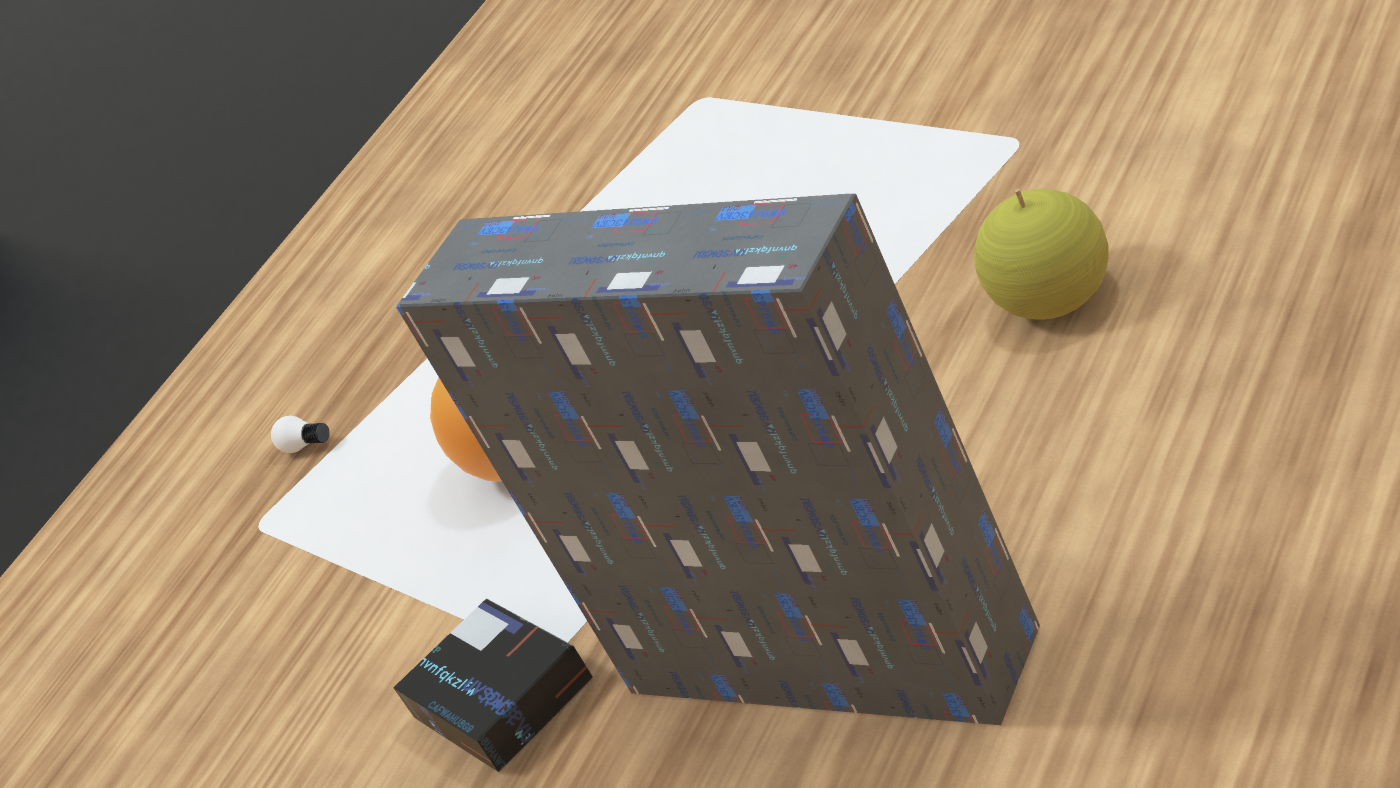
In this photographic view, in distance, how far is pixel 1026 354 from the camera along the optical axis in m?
1.05

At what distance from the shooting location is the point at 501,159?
141.8 centimetres

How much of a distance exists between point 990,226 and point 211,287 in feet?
7.68

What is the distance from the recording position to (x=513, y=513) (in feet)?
3.65

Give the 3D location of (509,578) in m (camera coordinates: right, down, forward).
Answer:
(-0.097, 0.094, 1.071)

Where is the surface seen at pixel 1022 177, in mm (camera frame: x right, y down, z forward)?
(178, -120, 1164)

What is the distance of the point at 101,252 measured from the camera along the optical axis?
11.318 feet

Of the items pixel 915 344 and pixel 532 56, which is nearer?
pixel 915 344

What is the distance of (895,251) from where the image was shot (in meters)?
1.16

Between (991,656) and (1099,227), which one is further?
(1099,227)

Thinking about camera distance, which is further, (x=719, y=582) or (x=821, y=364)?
(x=719, y=582)

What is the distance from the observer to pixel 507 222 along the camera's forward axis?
2.791 ft

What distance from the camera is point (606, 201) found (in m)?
1.32

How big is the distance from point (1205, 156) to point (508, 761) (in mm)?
484

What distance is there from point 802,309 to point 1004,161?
0.47 m

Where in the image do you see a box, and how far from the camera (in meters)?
[493,683], 0.977 meters

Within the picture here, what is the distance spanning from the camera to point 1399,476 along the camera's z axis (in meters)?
0.89

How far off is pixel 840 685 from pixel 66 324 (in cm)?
263.5
